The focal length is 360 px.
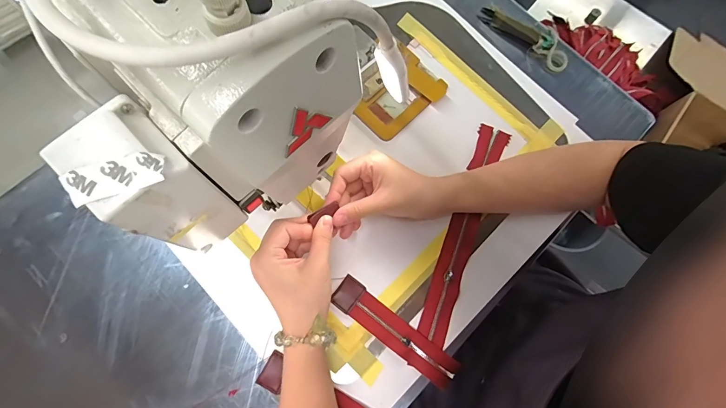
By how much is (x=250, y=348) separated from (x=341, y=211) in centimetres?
17.0

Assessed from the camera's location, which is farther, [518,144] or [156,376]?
[518,144]

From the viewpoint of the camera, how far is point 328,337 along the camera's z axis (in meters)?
0.32

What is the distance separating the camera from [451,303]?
0.40 meters

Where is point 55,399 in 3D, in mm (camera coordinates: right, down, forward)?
(-296, 189, 351)

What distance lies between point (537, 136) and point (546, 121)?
25 mm

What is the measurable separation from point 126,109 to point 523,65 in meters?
0.47

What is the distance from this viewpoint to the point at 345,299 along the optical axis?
1.281 ft

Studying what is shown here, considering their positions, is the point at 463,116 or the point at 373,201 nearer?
the point at 373,201

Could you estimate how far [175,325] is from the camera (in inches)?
14.81

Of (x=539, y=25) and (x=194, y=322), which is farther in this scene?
(x=539, y=25)

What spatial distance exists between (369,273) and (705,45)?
1.03 metres

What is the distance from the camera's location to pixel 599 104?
47.6 cm

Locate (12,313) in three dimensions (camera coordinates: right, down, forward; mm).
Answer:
(-356, 112, 370)

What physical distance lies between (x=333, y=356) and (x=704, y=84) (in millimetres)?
1181

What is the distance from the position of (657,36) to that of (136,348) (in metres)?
1.21

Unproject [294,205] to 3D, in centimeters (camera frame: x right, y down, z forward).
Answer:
(-7.7, 0.2, 41.0)

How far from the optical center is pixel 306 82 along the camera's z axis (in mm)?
189

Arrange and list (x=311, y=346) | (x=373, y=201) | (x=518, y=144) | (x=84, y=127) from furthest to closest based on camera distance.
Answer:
1. (x=518, y=144)
2. (x=373, y=201)
3. (x=311, y=346)
4. (x=84, y=127)

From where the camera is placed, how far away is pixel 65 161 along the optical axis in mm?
158

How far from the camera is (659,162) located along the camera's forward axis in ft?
1.17

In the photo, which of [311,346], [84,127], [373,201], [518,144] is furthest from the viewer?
[518,144]

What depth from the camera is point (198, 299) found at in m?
0.38
